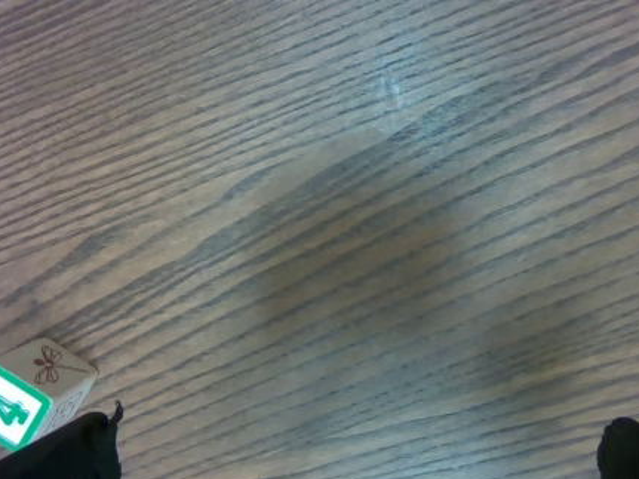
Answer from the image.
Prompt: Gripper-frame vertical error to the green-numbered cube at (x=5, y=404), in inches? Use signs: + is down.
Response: 2.2

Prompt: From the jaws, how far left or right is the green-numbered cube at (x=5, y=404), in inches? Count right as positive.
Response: -5.6

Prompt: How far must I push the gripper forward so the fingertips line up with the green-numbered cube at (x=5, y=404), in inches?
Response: 2.9

